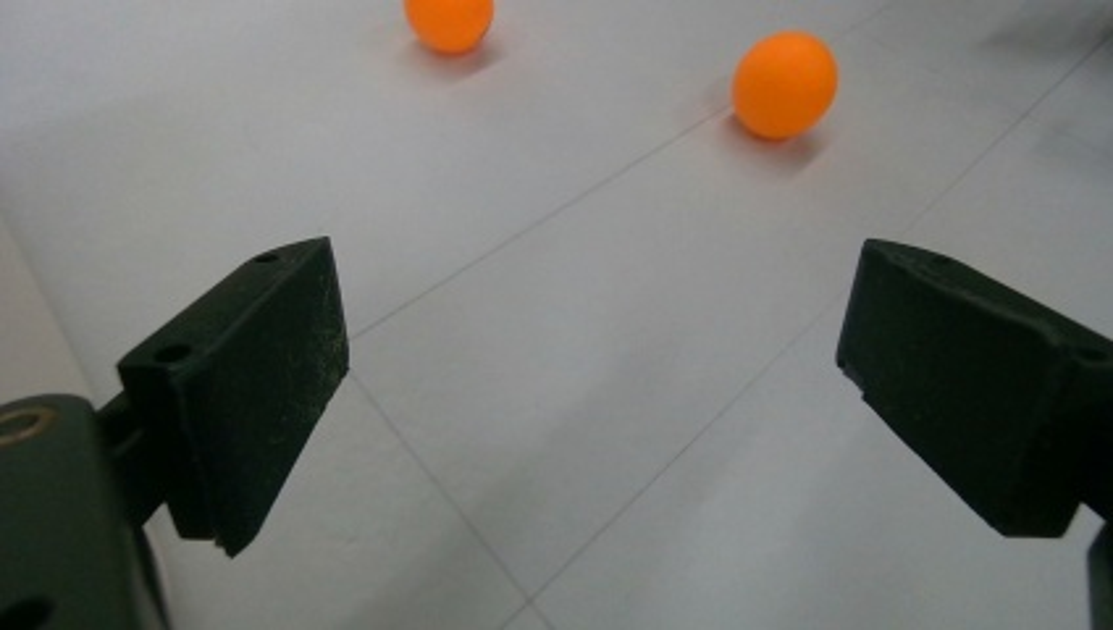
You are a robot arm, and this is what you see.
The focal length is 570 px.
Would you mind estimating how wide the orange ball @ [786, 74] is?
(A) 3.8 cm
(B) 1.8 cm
(A) 3.8 cm
